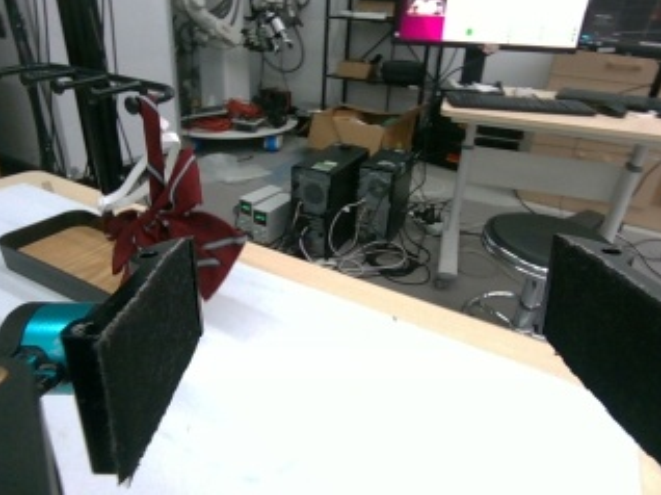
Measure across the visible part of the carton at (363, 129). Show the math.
Actual span ≈ 65.6 cm
Edge pixels: (310, 131), (414, 128)
Span in the image = √((414 - 310)² + (131 - 128)²) = 104 px
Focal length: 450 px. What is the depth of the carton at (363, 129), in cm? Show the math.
Depth = focal length · actual span / span in the image = 450 · 65.6 / 104 = 283.8 cm
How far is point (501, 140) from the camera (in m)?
2.63
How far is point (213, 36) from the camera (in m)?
2.88
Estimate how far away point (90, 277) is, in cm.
44.5
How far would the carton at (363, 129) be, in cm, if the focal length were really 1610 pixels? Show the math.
Depth = focal length · actual span / span in the image = 1610 · 65.6 / 104 = 1015.5 cm
